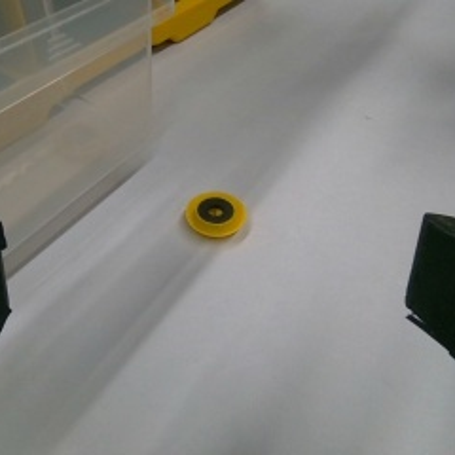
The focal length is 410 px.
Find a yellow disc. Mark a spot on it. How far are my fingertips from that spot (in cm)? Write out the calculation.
Where the fingertips would meet: at (215, 235), depth ≈ 11.2 cm
Yellow disc: at (215, 213), depth ≈ 20.5 cm
Ahead = object depth − fingertip depth = 20.5 − 11.2 = 9.3 cm
Right of the fingertips ≈ 0.8 cm
Down from the fingertips ≈ -0.9 cm
Straight-line distance = √(ahead² + right² + down²) = √(9.3² + 0.8² + (-0.9)²) = 9.4 cm
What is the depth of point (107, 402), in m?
0.15
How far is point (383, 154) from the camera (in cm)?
24.3
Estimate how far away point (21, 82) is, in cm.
12.2
